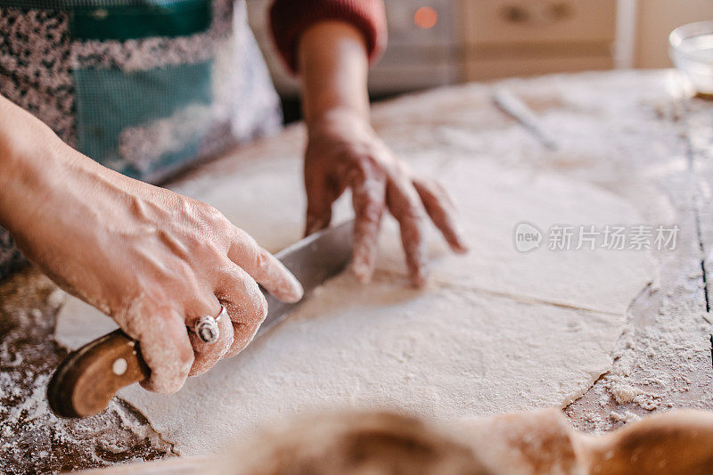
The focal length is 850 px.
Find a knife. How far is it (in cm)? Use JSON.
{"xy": [125, 352], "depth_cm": 49.7}
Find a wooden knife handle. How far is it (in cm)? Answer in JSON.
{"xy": [95, 375], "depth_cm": 48.4}
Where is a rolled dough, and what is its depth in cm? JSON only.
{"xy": [399, 327], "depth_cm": 63.0}
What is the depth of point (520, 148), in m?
0.908
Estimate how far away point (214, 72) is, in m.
0.879
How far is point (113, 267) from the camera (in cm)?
50.5
